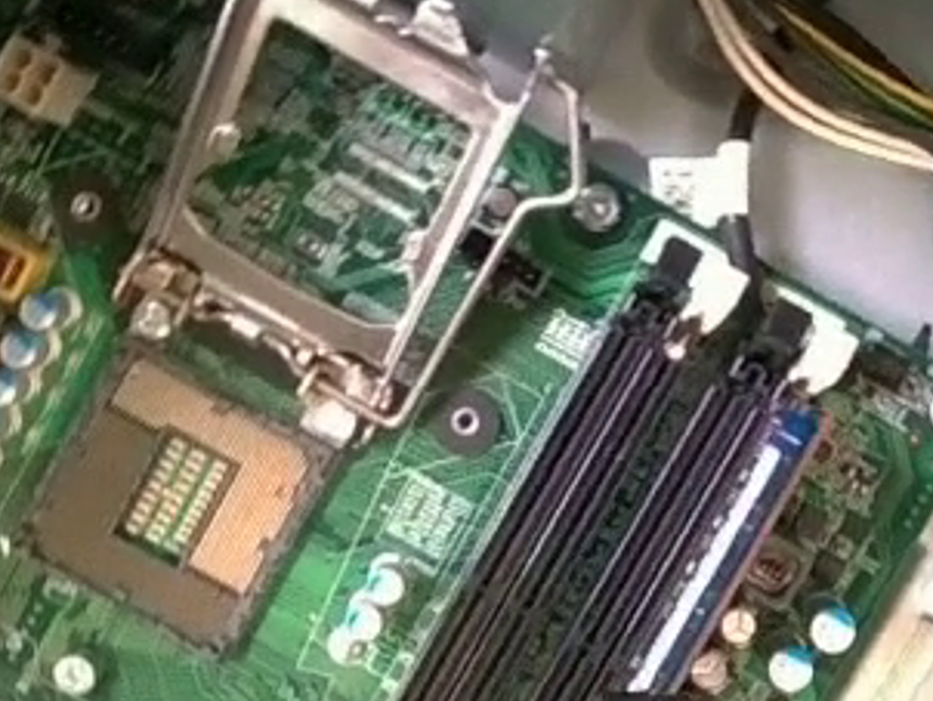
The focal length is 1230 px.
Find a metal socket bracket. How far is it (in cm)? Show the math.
Pixel: (363, 362)
Edges: (266, 344), (447, 6)
Size in the image = √((447 − 266)² + (344 − 6)²) = 383 px
Physical size ≈ 6.4 cm
Depth = focal length × physical size / size in the image = 1230 × 6.4 / 383 = 20.6 cm
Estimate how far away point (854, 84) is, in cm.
20.6
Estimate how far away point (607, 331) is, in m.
0.208
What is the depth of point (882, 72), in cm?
21.0
